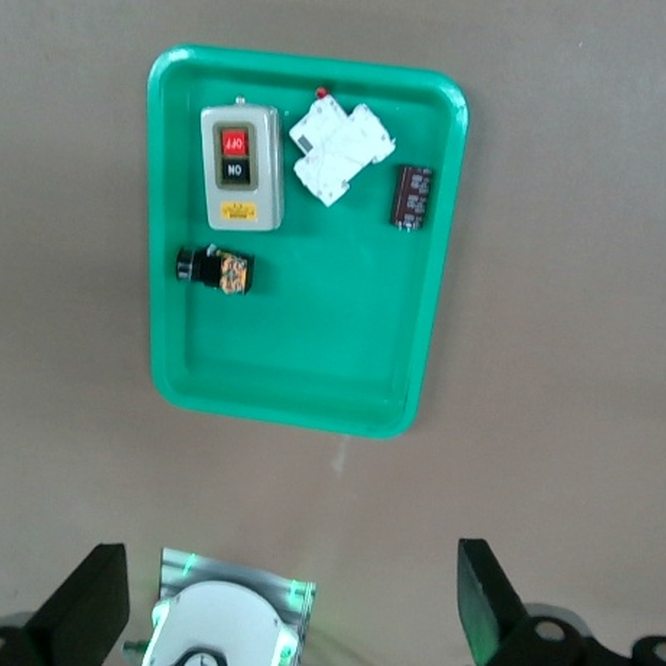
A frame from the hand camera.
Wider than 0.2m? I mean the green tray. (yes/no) yes
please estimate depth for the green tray 0.552m
